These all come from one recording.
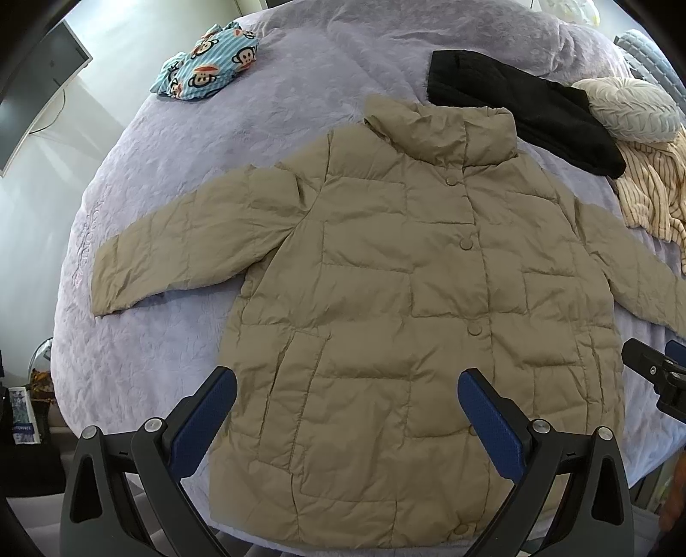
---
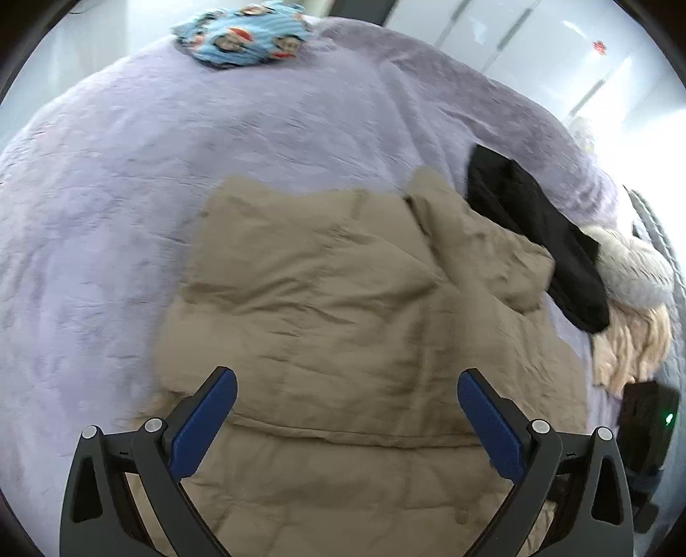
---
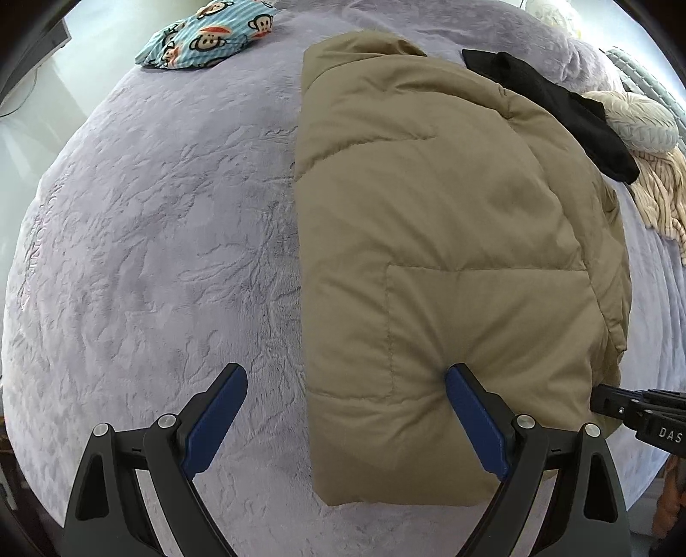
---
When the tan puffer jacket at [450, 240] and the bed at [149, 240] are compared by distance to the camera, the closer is the tan puffer jacket.
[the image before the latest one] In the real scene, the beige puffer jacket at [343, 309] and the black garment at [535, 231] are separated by 0.418 m, point to point.
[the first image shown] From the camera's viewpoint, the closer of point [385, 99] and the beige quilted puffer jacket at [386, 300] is the beige quilted puffer jacket at [386, 300].
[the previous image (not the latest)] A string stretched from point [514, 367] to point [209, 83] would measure 0.609 m.
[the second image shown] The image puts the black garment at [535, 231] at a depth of 0.382 m.
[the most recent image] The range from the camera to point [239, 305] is 0.191 m.
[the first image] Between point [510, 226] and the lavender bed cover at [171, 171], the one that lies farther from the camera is the lavender bed cover at [171, 171].
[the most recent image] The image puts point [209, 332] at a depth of 0.183 m.
